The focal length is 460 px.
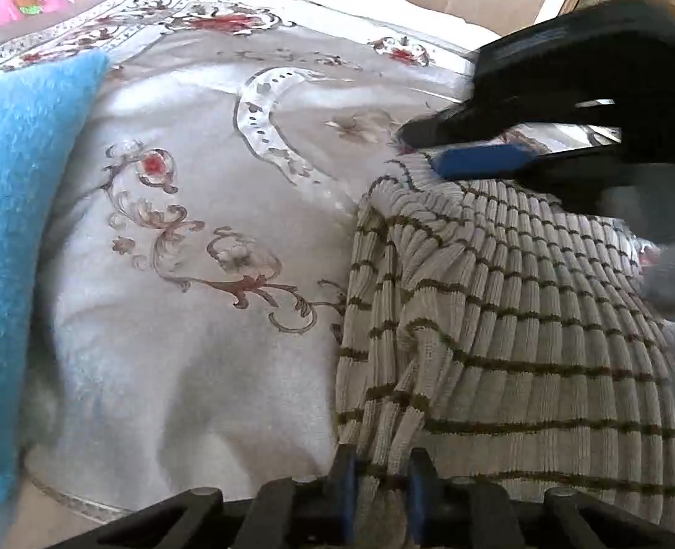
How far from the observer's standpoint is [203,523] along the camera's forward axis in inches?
3.11

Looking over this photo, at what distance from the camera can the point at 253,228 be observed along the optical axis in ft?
0.821

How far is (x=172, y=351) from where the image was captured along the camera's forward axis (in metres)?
0.181

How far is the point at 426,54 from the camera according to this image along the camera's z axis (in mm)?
656

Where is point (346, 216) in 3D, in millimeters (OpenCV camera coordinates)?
(5, -35, 279)

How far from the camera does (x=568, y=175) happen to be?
0.186 meters

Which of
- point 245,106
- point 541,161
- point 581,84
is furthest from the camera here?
point 245,106

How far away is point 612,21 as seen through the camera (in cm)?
10.2

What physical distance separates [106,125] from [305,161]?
14.9 centimetres

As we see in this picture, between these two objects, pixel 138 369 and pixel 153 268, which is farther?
pixel 153 268

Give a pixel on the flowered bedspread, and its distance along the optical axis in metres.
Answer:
(223, 231), 0.244 metres

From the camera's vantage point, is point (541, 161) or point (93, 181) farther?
point (93, 181)

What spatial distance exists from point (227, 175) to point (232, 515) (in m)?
0.231

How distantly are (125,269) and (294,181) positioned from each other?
12.7cm

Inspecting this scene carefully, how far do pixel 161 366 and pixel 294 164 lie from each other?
0.180 metres

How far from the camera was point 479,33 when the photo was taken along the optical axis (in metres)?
0.995

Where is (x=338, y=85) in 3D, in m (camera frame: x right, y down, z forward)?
(-0.002, -0.187, 0.431)

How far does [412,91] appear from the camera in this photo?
19.41 inches
